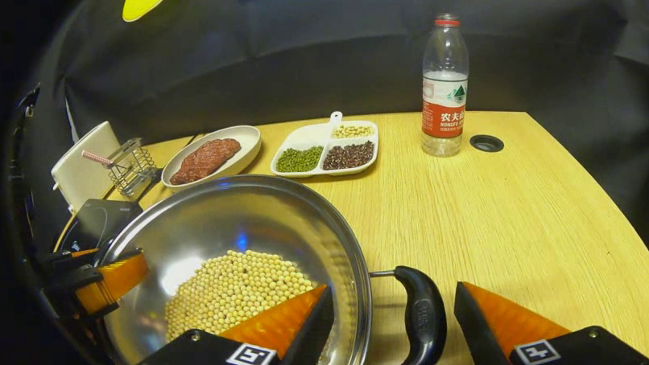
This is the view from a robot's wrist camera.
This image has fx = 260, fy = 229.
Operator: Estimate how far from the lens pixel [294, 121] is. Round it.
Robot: Around 55 centimetres.
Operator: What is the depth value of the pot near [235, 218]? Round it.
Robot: About 26 centimetres from the camera.
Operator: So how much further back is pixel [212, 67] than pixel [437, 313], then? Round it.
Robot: Close to 39 centimetres.
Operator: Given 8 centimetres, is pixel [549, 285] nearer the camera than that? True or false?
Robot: False.
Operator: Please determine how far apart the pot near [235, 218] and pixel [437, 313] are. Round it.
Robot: The distance is about 21 centimetres.
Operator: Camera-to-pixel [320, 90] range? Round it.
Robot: Pixel [320, 90] sits about 49 centimetres away.
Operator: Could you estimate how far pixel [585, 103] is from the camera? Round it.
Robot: That's 31 centimetres.
